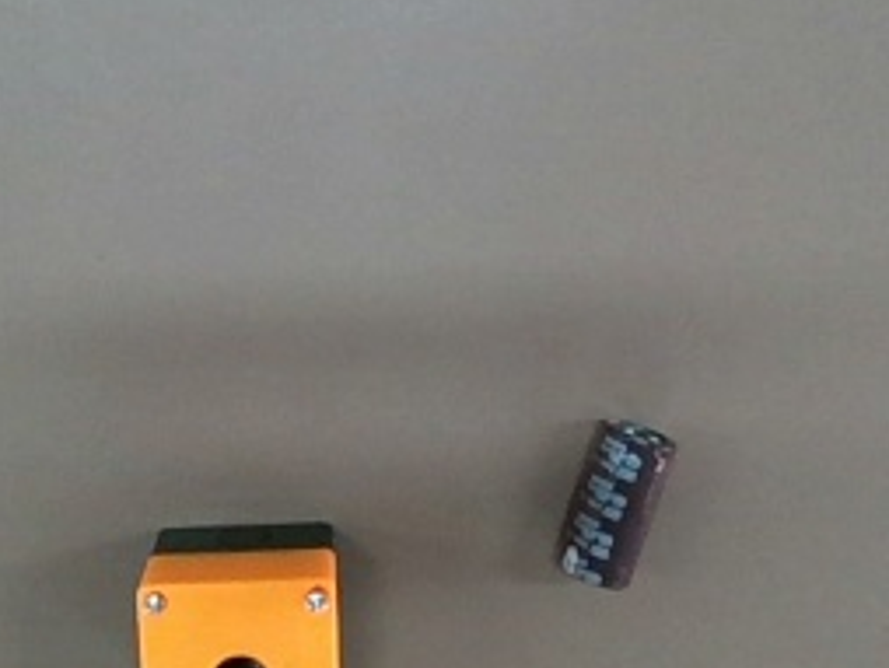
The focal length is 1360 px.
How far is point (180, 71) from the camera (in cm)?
52.1
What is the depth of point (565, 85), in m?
0.528
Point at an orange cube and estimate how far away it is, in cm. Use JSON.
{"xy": [243, 666], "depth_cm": 50.6}
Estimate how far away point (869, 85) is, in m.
0.533
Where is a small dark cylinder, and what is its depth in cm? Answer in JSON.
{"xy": [617, 501], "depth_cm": 52.6}
